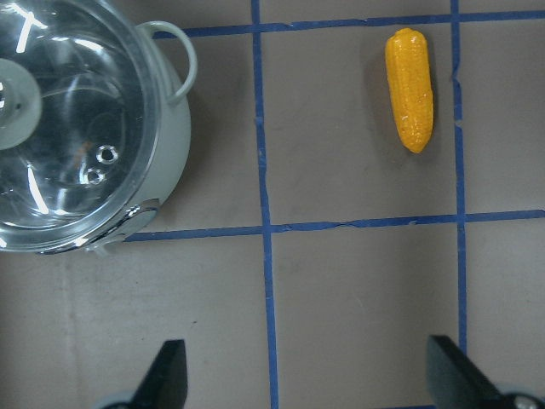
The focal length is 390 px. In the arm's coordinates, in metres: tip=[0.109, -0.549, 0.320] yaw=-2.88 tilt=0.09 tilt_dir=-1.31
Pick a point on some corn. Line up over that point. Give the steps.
Corn: at (407, 63)
Spot straight below the gripper: (285, 252)
Gap right in the picture ≈ 0.136 m
Gap up in the picture ≈ 0.210 m
Picture right, in the arm's axes = (cos(yaw), sin(yaw)) = (cos(-2.88), sin(-2.88)) = (-0.966, -0.259)
Picture up, in the arm's axes = (-sin(yaw), cos(yaw)) = (0.259, -0.966)
Move = gap right × picture right + gap up × picture up = 0.136 × (-0.966, -0.259) + 0.210 × (0.259, -0.966) = (-0.077, -0.238) m
Target = tip + move = (0.109, -0.549) + (-0.077, -0.238) = (0.032, -0.787) m
Length of the move = √((-0.077)² + (-0.238)²) = 0.250 m
Lined up before the move (within 0.02 m)? 0.250 ≥ 0.02, so no
